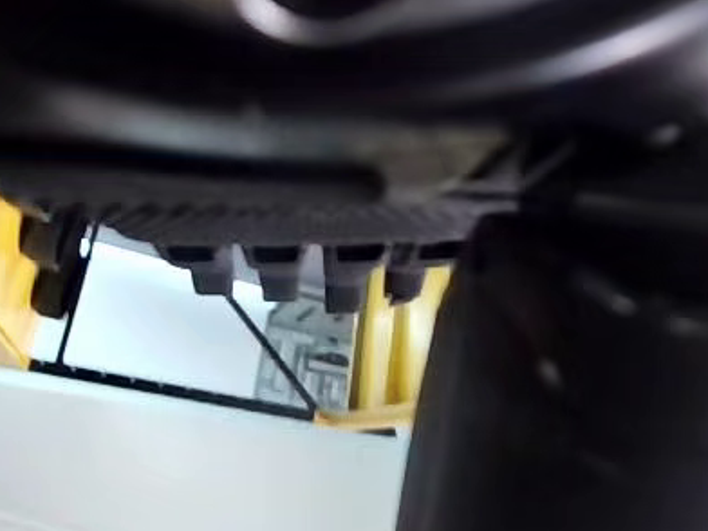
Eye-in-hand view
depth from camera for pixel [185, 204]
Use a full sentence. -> Measured from the camera, pixel [185, 204] is 2.7 in away.
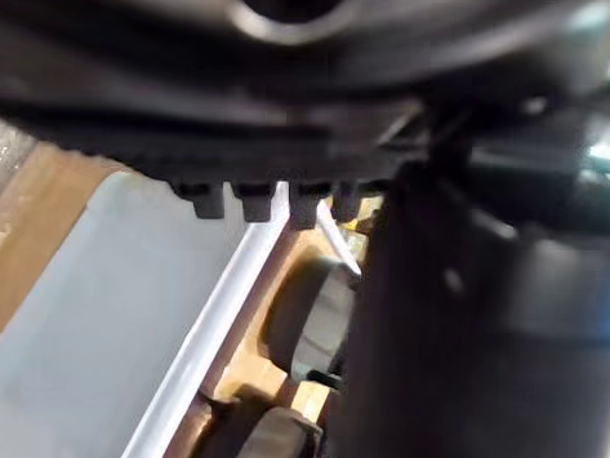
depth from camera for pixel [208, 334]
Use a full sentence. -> Measured from the camera, pixel [208, 334] is 14.3 in away.
